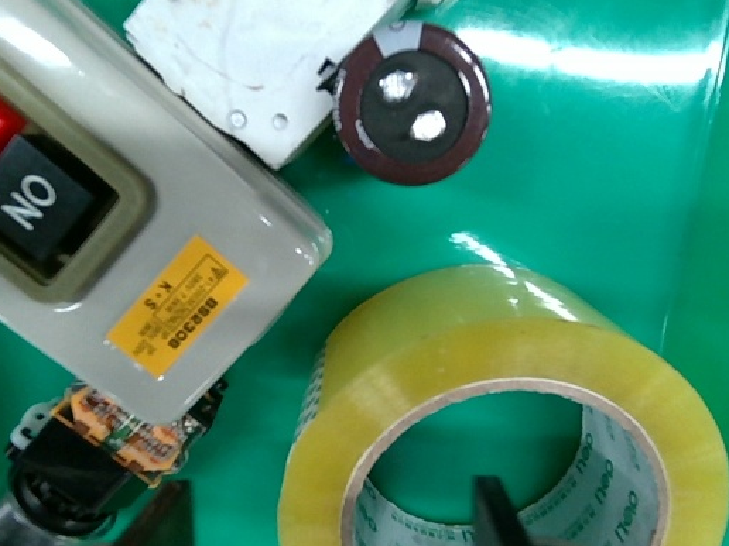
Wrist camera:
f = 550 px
proximity winner the dark cylinder at (414, 86) vs the green tray at (591, 129): the dark cylinder
proximity winner the point at (161, 122) vs the point at (718, 490): the point at (161, 122)
the point at (180, 462) behind the point at (205, 61) (depth): 1.2 inches
the point at (219, 277) depth: 4.4 inches
farther object (the point at (267, 521) | the point at (105, 14)): the point at (267, 521)
the dark cylinder at (414, 86) / the point at (267, 521) distance: 5.9 inches
measured distance the point at (105, 14) to the green tray at (591, 129): 5.3 inches
